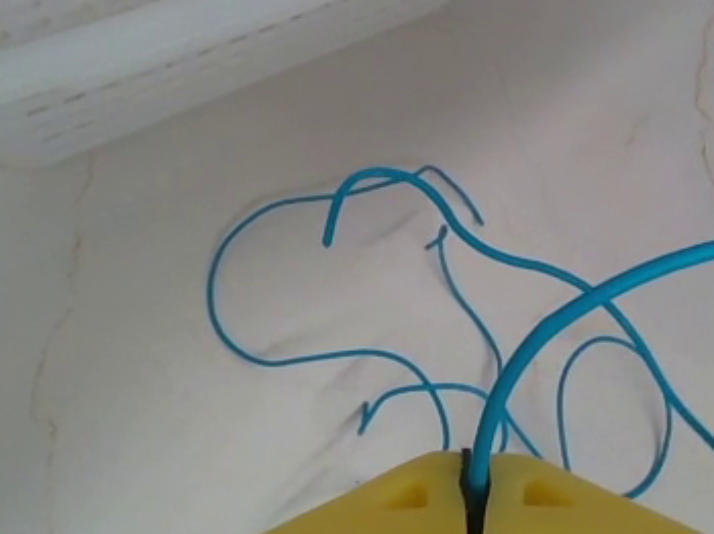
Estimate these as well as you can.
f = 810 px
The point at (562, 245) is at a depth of 31.1 centimetres.
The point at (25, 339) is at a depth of 28.2 centimetres.
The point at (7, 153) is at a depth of 27.7 centimetres.
